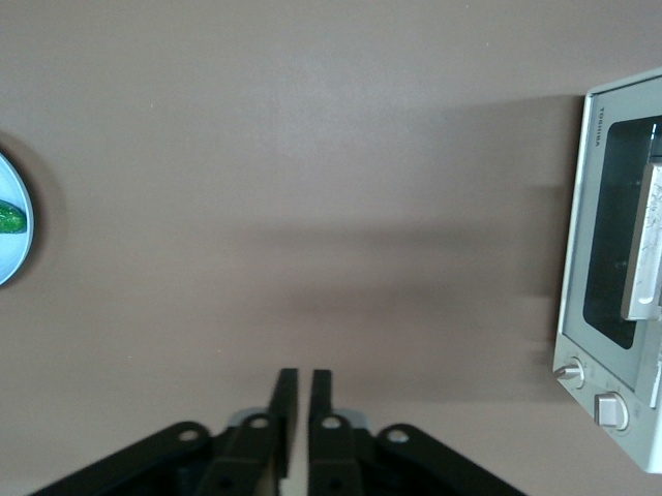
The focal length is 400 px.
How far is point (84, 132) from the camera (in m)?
0.507
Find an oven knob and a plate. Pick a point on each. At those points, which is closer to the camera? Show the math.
Oven knob: at (610, 407), depth ≈ 39.5 cm
Plate: at (14, 245), depth ≈ 52.9 cm
Comparison: 39.5 < 52.9
Closer to the camera: oven knob
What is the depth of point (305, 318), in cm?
55.5
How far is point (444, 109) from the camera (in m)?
0.491
